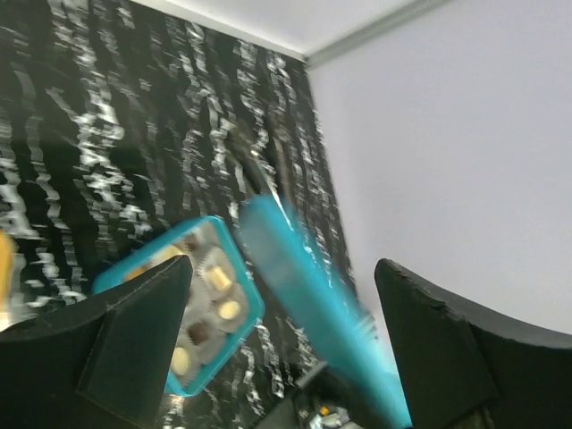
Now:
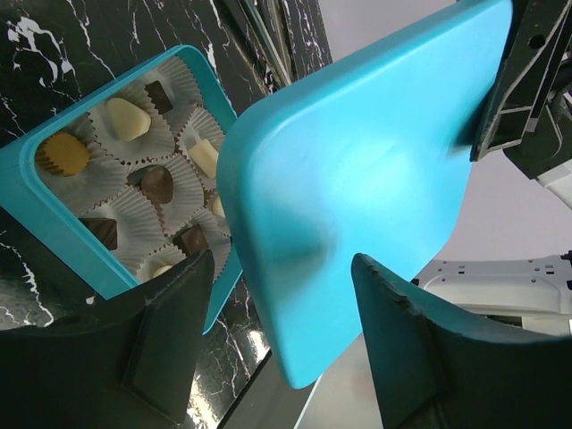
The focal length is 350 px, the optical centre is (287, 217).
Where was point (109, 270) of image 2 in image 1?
hidden
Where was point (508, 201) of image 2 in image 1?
hidden
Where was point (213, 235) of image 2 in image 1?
[213, 331]
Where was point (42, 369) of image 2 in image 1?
on the gripper
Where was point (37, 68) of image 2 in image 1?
[131, 229]
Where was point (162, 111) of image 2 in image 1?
[192, 249]
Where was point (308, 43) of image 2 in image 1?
[315, 191]
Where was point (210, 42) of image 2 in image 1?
[234, 202]
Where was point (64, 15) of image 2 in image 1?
[150, 200]
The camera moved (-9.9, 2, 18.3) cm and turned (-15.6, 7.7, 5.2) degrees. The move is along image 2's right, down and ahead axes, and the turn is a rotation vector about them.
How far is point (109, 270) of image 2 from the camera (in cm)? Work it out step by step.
Match in image 1: hidden, so can't triangulate
Depth: about 22.7 cm
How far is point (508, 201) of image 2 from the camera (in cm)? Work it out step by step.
Match in image 1: hidden, so can't triangulate
Depth: about 73.0 cm
